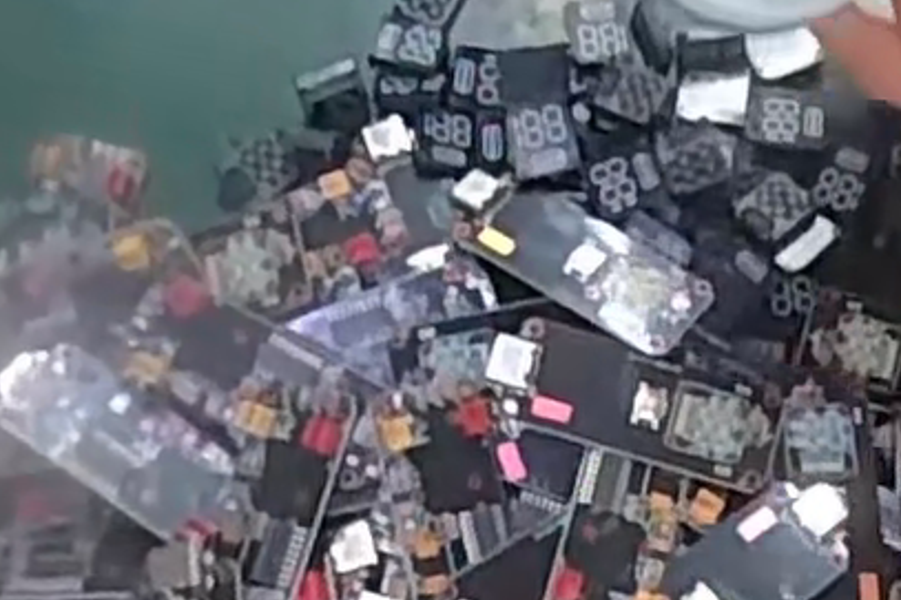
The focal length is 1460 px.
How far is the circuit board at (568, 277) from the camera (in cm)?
26.5
